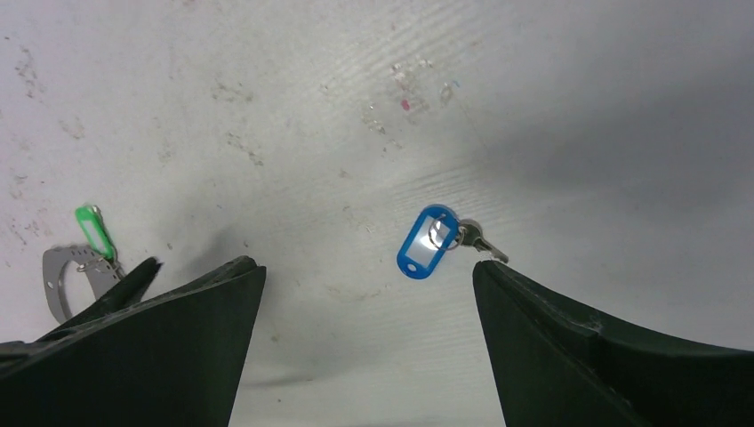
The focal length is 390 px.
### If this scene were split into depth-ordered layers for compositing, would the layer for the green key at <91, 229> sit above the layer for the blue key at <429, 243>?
no

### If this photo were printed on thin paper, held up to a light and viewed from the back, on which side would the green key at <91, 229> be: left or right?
right

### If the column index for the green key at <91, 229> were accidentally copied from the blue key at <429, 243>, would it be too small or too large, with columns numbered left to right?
too large

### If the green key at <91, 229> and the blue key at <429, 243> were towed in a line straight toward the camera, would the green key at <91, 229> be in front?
no

